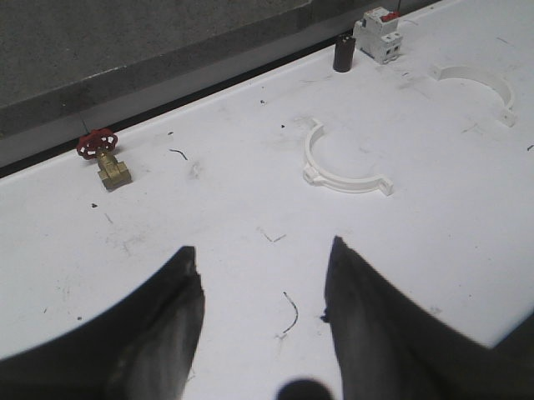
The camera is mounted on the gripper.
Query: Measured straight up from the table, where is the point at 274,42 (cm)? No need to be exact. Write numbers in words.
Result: five centimetres
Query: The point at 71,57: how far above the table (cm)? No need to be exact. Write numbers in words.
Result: ten centimetres
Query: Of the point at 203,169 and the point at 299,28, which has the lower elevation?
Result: the point at 203,169
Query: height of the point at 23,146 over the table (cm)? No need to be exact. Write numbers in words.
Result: three centimetres
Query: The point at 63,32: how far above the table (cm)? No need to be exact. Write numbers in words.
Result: ten centimetres
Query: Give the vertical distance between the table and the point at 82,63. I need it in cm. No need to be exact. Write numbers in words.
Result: ten centimetres
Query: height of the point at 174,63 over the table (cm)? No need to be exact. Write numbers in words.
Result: eight centimetres
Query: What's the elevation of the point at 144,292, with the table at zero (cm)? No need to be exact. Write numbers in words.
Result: thirty-one centimetres
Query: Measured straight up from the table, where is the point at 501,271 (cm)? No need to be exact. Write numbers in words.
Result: zero centimetres
